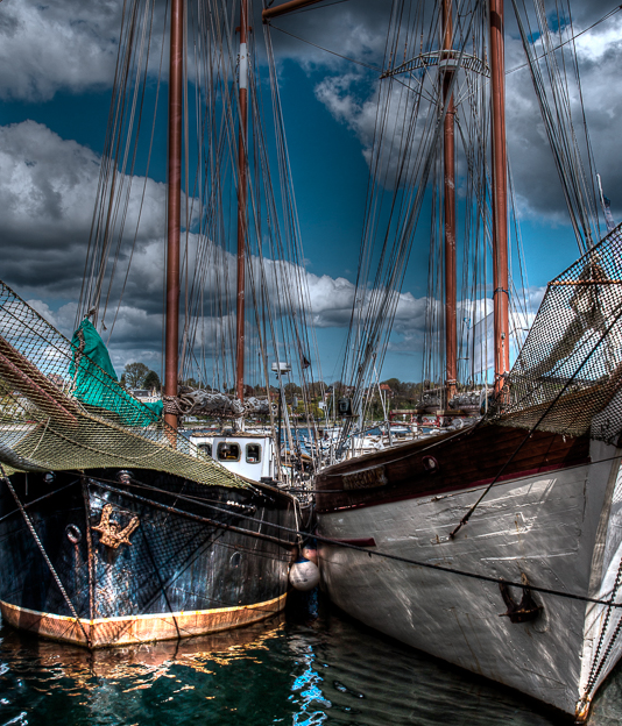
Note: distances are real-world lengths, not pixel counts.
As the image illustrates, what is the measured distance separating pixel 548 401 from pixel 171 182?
351 inches

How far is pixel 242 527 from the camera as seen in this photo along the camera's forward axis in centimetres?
1200

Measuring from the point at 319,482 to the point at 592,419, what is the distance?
22.2 ft

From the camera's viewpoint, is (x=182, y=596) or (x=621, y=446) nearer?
(x=621, y=446)

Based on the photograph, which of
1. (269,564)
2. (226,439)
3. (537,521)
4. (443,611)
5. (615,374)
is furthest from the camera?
(226,439)

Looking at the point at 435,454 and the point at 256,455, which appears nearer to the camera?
the point at 435,454

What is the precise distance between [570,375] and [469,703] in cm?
452

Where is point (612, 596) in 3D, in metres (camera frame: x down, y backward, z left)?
(2.71, -8.20, -3.55)

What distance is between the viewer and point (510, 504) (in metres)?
8.47

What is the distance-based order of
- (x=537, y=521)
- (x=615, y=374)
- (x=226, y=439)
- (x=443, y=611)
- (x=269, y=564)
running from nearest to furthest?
(x=615, y=374) → (x=537, y=521) → (x=443, y=611) → (x=269, y=564) → (x=226, y=439)

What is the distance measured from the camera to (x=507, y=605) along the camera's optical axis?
28.5 ft

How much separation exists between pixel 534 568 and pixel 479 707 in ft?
6.37

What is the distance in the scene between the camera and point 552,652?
8.36m

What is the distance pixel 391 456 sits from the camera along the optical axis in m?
10.2

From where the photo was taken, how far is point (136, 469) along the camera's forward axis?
1057 centimetres

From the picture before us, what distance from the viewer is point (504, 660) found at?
8.99 metres

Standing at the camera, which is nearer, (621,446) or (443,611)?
(621,446)

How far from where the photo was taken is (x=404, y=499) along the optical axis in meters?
10.0

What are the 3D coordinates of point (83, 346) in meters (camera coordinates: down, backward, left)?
(-0.32, -11.53, 4.01)

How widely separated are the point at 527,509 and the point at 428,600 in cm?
257

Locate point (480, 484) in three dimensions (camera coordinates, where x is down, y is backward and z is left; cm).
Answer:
(153, -874, -218)

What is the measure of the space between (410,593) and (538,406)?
4.10 metres

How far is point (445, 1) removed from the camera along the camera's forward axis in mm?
19157
